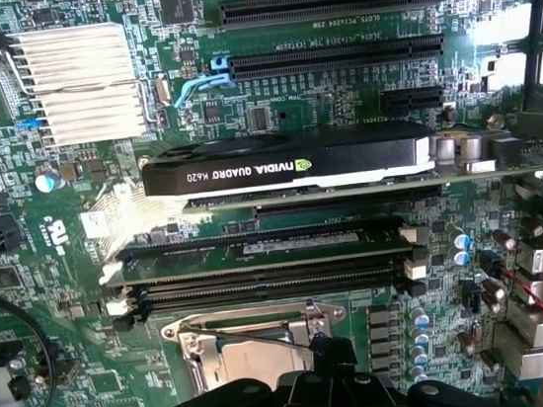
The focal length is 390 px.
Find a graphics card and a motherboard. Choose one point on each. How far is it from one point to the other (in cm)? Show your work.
Graphics card: at (326, 157), depth ≈ 11.3 cm
Motherboard: at (111, 263), depth ≈ 18.1 cm
Difference in the image plane ≈ 10.3 cm
Depth difference = 18.1 − 11.3 = 6.8 cm
Straight-line distance = √(difference in the image plane² + depth difference²) = √(10.3² + 6.8²) = 12.3 cm
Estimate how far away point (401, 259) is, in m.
0.193
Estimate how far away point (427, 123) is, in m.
0.179
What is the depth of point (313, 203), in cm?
18.1
